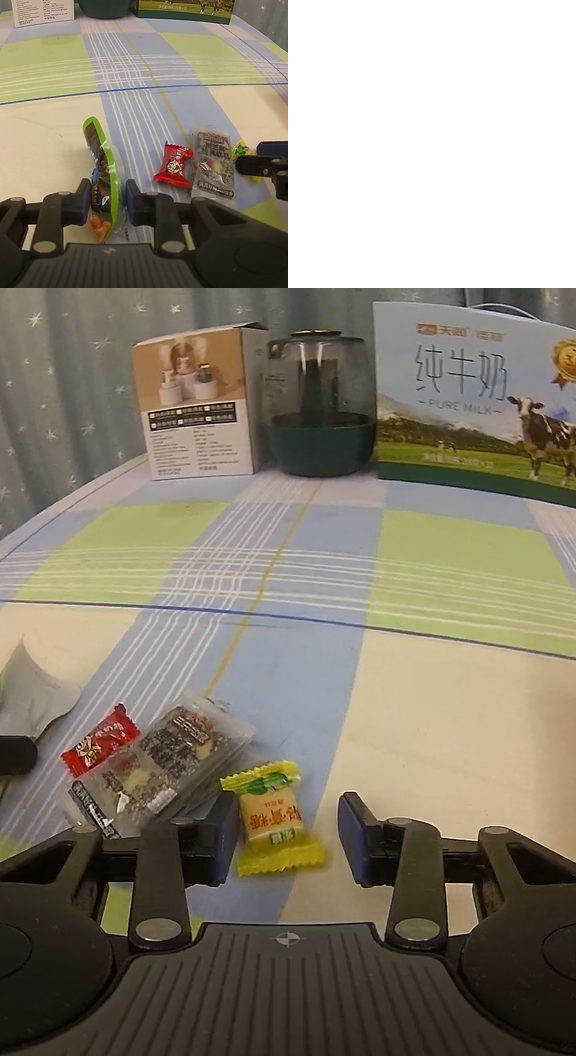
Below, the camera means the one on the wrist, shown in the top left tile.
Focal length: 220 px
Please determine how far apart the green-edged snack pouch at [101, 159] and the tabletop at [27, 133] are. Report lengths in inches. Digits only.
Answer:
4.0
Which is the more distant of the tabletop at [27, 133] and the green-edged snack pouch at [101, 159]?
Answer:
tabletop
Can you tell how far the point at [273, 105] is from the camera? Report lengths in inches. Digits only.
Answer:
11.6
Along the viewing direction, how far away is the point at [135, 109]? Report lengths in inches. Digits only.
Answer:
9.4
